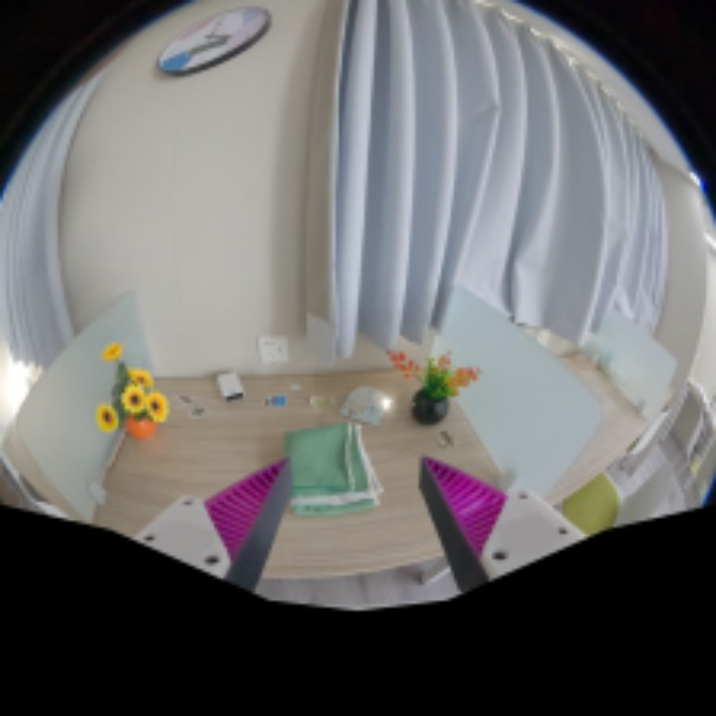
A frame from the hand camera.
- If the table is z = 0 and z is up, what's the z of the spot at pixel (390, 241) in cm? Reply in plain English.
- Its height is 44 centimeters.
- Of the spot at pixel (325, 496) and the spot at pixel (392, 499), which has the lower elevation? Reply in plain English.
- The spot at pixel (392, 499) is lower.
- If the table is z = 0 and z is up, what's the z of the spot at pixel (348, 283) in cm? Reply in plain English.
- It's 34 centimeters up.
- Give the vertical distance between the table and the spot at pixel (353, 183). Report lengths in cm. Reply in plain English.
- Its height is 57 centimeters.
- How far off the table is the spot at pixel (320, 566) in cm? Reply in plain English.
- It's 0 centimeters up.
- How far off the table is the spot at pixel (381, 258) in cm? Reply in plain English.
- Its height is 39 centimeters.
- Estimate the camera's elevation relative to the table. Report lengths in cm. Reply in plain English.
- It's 53 centimeters up.
